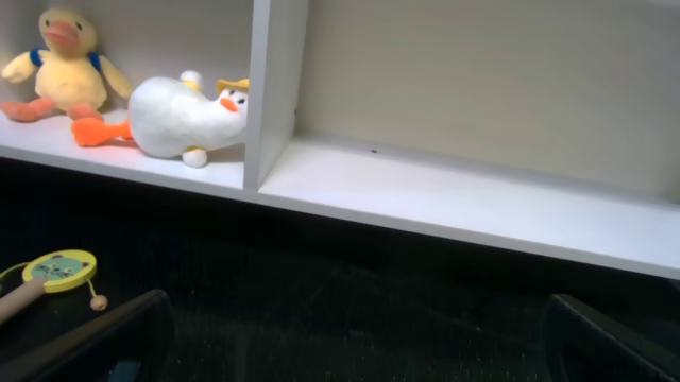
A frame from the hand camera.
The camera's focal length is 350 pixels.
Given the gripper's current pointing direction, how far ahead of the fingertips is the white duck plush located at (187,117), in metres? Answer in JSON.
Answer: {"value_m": 0.232}
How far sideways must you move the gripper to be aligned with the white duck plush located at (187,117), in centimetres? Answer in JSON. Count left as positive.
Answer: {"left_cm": 14.0}
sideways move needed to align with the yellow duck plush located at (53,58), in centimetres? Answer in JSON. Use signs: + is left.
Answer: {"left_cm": 31.3}
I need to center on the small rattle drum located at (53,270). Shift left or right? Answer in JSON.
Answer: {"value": "left"}
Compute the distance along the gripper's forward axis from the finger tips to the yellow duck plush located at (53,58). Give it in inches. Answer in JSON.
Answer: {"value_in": 12.5}
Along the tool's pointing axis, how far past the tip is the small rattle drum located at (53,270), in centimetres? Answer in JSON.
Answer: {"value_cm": 14.8}
